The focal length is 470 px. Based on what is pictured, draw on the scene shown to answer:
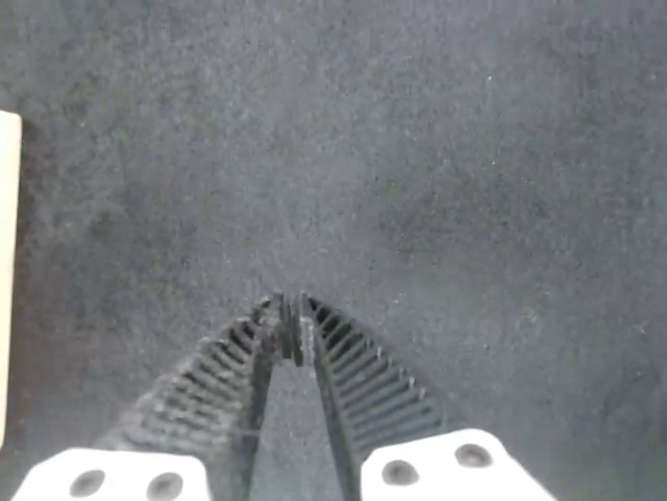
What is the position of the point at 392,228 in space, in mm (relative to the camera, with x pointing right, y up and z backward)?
(24, 6, -172)

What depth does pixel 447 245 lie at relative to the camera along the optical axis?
0.173 meters

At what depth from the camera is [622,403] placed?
18.2 centimetres

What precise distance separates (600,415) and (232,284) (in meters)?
0.149

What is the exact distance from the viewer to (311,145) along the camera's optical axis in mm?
168

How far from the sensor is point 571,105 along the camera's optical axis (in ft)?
0.553

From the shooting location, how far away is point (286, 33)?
164 millimetres

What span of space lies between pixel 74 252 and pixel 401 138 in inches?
4.90

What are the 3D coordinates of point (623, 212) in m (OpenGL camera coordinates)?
(0.108, 0.011, -0.173)

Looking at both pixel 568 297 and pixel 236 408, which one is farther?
pixel 568 297

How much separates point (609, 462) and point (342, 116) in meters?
0.168

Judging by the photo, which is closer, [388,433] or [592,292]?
[388,433]

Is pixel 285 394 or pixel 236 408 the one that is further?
pixel 285 394

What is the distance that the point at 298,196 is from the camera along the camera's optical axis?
0.559ft

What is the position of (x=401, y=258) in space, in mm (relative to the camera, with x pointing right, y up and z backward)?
(27, -5, -174)

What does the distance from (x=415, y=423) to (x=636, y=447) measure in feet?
0.497

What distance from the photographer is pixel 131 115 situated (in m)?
0.166

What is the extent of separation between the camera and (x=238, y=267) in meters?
0.173

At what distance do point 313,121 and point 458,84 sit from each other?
0.172 feet

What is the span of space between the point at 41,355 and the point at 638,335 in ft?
0.732

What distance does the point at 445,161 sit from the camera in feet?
0.557
